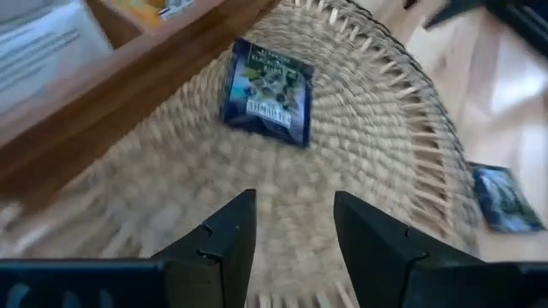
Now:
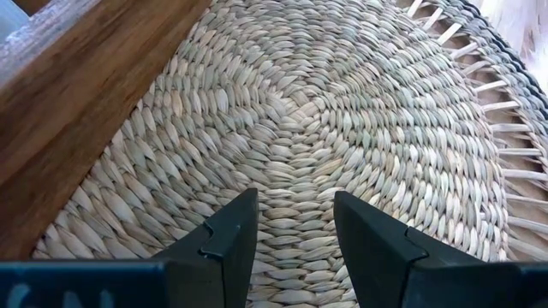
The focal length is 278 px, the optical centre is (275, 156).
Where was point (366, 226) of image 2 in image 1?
on the gripper
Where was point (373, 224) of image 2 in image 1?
on the gripper
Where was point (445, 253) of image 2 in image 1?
on the gripper
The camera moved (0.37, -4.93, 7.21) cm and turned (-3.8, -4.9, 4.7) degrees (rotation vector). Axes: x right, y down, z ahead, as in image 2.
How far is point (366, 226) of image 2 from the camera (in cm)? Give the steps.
Same point in image 1: it moves with the camera, so can't triangulate
Estimated depth ≈ 7.8 cm
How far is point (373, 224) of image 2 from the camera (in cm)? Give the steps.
Same point in image 1: it moves with the camera, so can't triangulate
Estimated depth ≈ 7.7 cm
